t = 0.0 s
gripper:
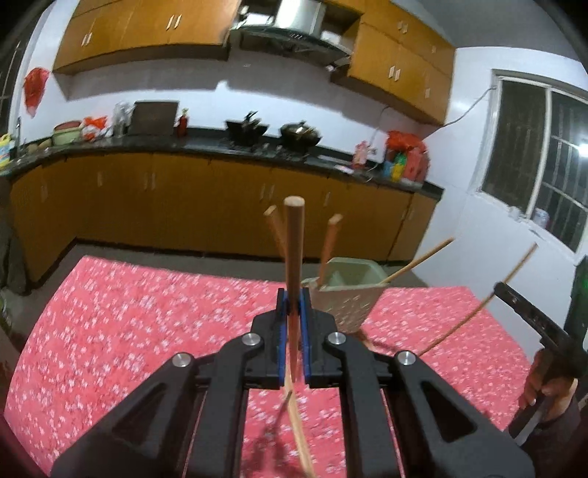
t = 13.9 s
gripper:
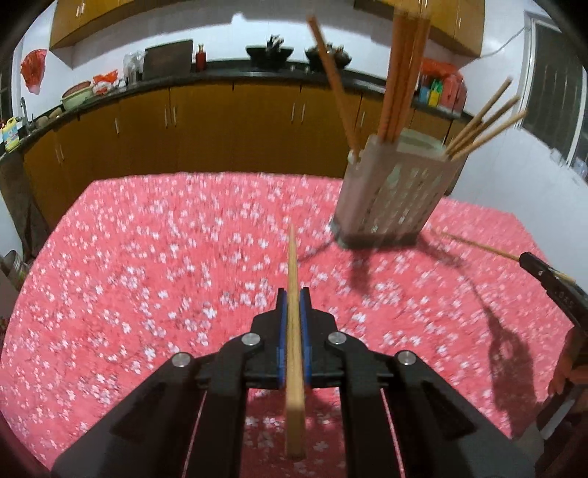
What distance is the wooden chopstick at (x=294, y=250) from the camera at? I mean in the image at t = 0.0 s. 9.1 centimetres
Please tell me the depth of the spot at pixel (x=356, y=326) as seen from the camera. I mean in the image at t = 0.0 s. 37.2 centimetres
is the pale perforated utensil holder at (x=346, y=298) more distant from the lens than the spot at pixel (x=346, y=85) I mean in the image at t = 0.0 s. no
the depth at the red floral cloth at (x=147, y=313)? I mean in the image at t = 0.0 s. 32.4 centimetres
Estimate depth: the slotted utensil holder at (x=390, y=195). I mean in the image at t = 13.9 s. 23.0 centimetres
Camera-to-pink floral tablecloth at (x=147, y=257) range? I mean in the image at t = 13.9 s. 23.1 centimetres
